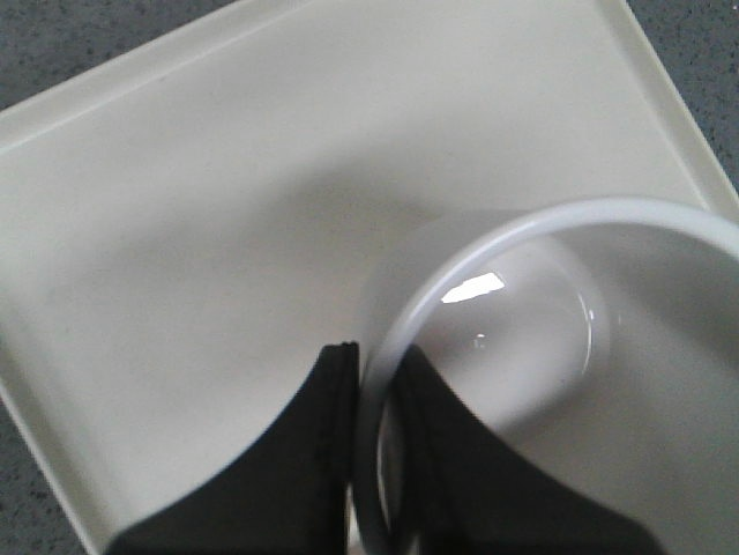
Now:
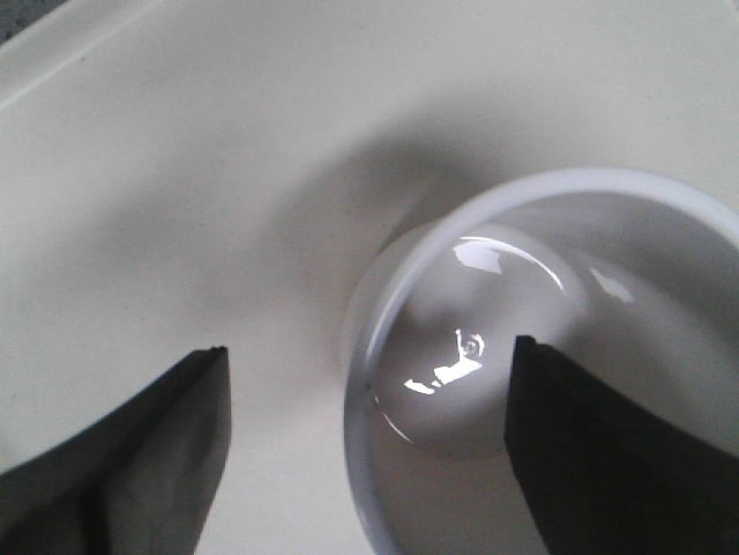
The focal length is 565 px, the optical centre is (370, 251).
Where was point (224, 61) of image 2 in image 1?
[262, 90]
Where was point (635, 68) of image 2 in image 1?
[565, 129]
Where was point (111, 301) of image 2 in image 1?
[155, 258]
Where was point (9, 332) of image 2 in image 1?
[72, 273]
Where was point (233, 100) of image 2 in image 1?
[266, 118]
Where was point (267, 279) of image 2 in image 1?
[276, 254]
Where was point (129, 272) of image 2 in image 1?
[172, 237]
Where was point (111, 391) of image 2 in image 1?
[145, 328]
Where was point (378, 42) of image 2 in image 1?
[377, 89]
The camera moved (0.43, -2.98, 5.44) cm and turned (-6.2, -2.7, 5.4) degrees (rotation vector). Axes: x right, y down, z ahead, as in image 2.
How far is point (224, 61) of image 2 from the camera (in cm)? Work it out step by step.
In image 1: (262, 90)
Lens distortion: small
Without the rotation = (262, 90) rotated by (6.2, 2.7, -5.4) degrees = (268, 33)
Shift in x = 268 - 224 = 44 px
Pixels from centre = 268 - 370 = -102 px
Depth = (focal length * move right - pixels from centre * move ahead) / shift = (565 * 0.43 - (-102) * 5.44) / 44 = (242.95 - (-554.88)) / 44 = 797.83 / 44 = 18.1 cm
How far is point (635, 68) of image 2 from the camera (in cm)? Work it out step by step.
In image 1: (565, 129)
Lens distortion: small
Without the rotation = (565, 129) rotated by (6.2, 2.7, -5.4) degrees = (586, 40)
Shift in x = 586 - 635 = -49 px
Pixels from centre = 586 - 370 = 216 px
Depth = (focal length * move right - pixels from centre * move ahead) / shift = (565 * 0.43 - 216 * 5.44) / (-49) = (242.95 - 1175.04) / (-49) = -932.09 / (-49) = 19.0 cm
